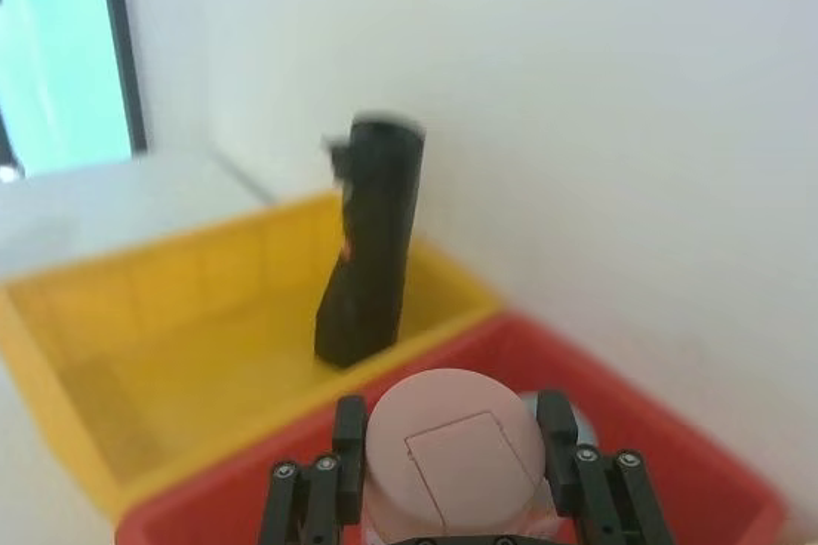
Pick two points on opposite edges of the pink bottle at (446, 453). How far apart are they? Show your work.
Physical size ≈ 4.9 cm
Edges: (366, 459), (544, 447)
Size in the image = √((544 - 366)² + (459 - 447)²) = 178 px
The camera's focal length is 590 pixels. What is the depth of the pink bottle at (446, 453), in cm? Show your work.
Distance from the camera = focal length × physical size / size in the image = 590 × 4.9 / 178 = 16.2 cm
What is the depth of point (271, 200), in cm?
56.4
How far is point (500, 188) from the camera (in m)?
0.345
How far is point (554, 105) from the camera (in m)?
0.294
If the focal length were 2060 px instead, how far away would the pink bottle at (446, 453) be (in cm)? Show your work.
Distance from the camera = focal length × physical size / size in the image = 2060 × 4.9 / 178 = 56.7 cm
